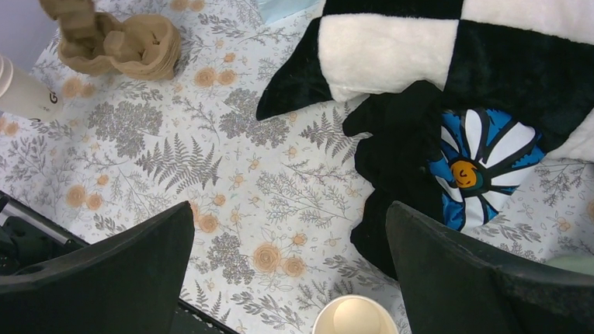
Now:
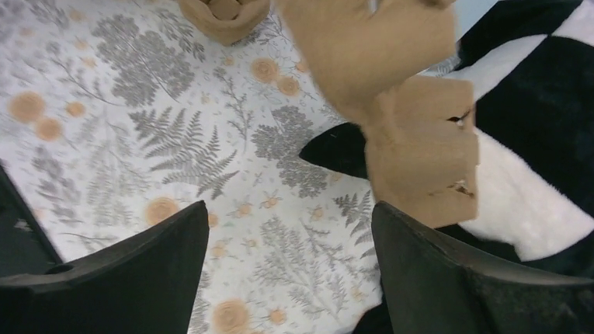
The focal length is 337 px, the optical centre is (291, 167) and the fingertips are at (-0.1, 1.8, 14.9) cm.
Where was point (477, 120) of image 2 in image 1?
[330, 9]
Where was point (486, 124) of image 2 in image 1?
[338, 7]
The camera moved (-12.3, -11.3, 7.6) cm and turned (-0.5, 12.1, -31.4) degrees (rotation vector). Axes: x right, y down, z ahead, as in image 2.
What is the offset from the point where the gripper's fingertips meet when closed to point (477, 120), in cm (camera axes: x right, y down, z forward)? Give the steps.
In image 1: (330, 9)
Lens distortion: small
Corrected for the turn = (330, 9) rotated by (0.5, -12.1, 31.4) degrees = (338, 34)
Disparity in x = 338 - 477 = -139 px
Pixels from centre = 338 - 291 = 47 px
Depth = (focal length * move right - pixels from centre * move ahead) / disparity = (337 * (-12.3) - 47 * 7.6) / (-139) = (-4145.1 - 357.2) / (-139) = -4502.3 / (-139) = 32.4 cm
Right of the camera = (x - centre x) * depth / focal length = (477 - 291) * 32.4 / 337 = 17.9 cm
Down from the camera = (y - centre y) * depth / focal length = (120 - 167) * 32.4 / 337 = -4.5 cm
From the fingertips = (right, down, depth) - fingertips = (17.9, -4.5, 32.4) - (-0.1, 1.8, 14.9) = (18.0, -6.3, 17.5) cm
Between the fingers? no
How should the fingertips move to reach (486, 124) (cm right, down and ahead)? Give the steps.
In image 1: (338, 7)
Lens distortion: small
Corrected for the turn = (338, 7) rotated by (0.5, -12.1, 31.4) degrees = (345, 37)
Disparity in x = 345 - 486 = -141 px
Pixels from centre = 345 - 291 = 54 px
Depth = (focal length * move right - pixels from centre * move ahead) / disparity = (337 * (-12.3) - 54 * 7.6) / (-141) = (-4145.1 - 410.4) / (-141) = -4555.5 / (-141) = 32.3 cm
Right of the camera ≈ 18.9 cm
Down from the camera ≈ -4.1 cm
From the fingertips = (right, down, depth) - fingertips = (18.9, -4.1, 32.3) - (-0.1, 1.8, 14.9) = (19.0, -5.9, 17.4) cm
Between the fingers? no
